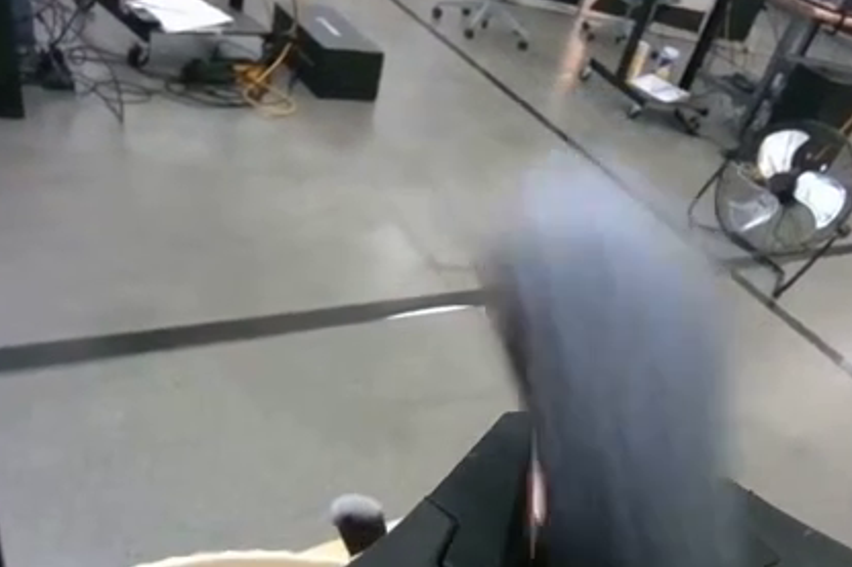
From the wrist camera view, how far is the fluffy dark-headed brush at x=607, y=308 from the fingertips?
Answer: 4.0 centimeters
